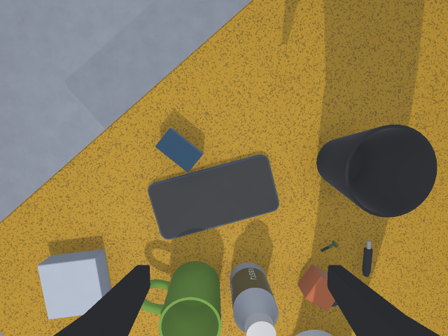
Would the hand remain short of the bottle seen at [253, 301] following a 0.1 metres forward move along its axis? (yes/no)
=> yes
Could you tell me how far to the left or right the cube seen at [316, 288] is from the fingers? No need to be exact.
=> right 0.11 metres
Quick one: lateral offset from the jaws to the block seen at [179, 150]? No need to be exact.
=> left 0.06 metres
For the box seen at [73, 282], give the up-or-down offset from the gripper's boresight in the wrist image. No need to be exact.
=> down 0.11 metres
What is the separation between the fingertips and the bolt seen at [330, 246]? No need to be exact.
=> 0.27 metres
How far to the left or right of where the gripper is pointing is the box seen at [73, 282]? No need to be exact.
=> left 0.19 metres
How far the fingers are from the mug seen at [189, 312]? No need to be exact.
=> 0.26 metres
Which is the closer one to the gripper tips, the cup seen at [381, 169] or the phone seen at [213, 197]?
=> the phone
